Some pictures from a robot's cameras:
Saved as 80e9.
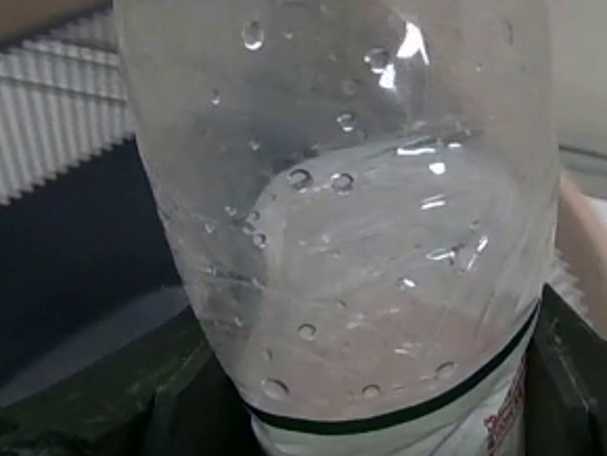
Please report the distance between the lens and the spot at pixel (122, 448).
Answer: about 76 millimetres
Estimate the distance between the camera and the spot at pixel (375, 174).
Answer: about 99 millimetres
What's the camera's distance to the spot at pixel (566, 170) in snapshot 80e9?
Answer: about 685 millimetres
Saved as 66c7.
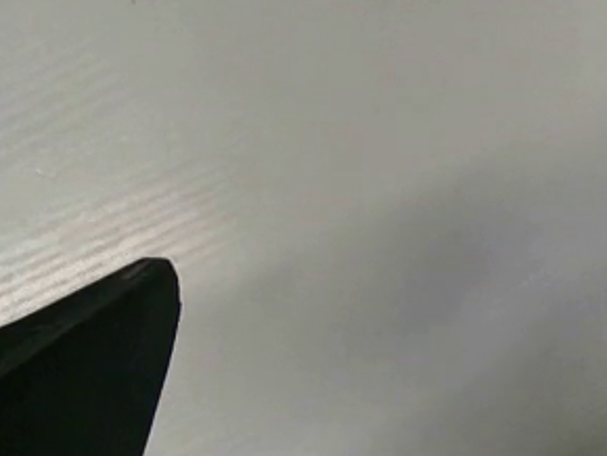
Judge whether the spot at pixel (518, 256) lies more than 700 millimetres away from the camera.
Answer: nope
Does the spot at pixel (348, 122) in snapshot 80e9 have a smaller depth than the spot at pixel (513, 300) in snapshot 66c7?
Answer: yep
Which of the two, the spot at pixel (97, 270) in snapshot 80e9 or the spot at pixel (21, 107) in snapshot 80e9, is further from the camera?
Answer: the spot at pixel (97, 270) in snapshot 80e9
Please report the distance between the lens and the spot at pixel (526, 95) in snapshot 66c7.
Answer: about 305 millimetres
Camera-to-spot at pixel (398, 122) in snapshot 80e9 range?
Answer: about 100 millimetres
